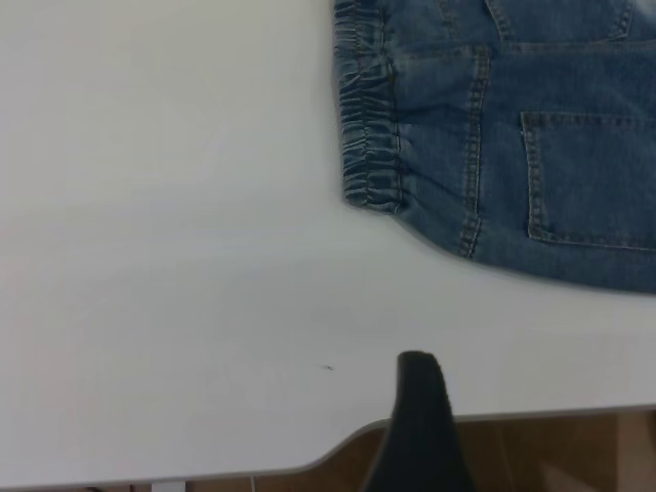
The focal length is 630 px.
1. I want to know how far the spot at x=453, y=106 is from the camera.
32.2 cm.
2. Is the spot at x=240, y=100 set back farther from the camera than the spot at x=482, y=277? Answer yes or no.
Yes.
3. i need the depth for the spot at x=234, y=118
33.9 cm.
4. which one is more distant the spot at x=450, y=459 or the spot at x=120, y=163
The spot at x=120, y=163.
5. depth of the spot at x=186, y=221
30.9 cm.
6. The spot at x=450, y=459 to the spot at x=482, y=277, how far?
21.6 cm.
